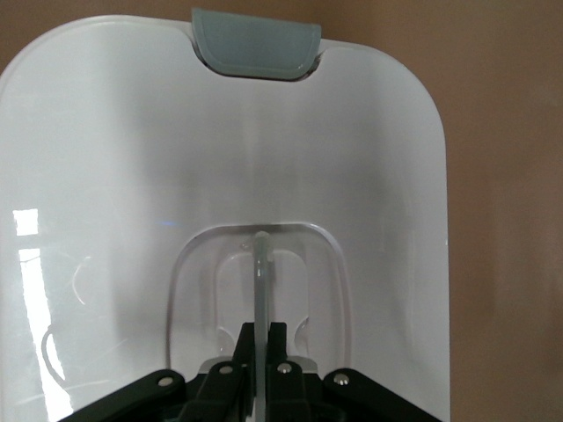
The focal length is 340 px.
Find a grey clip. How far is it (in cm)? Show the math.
Position in the image: (256, 42)
Endpoints: (193, 39), (317, 56)
Size in the image = √((317 - 193)² + (56 - 39)²) = 125 px
True size ≈ 7.1 cm
Depth = focal length × true size / size in the image = 340 × 7.1 / 125 = 19.3 cm
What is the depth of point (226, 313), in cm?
20.6
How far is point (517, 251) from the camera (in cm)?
42.3
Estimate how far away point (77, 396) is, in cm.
17.9
